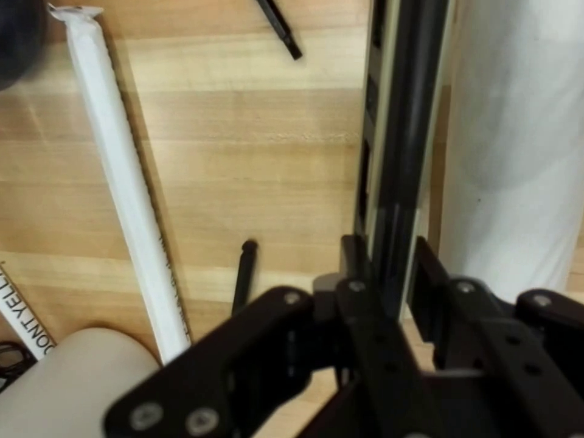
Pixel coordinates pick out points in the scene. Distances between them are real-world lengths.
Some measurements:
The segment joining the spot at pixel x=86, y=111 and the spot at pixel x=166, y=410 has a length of 21.8 cm.
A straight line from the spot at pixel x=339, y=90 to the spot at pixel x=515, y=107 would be 8.7 cm long.
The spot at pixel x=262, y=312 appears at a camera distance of 11.2 cm.
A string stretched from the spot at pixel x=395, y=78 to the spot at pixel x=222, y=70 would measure 12.8 cm.
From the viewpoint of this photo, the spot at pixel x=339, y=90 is 21.4 cm away.
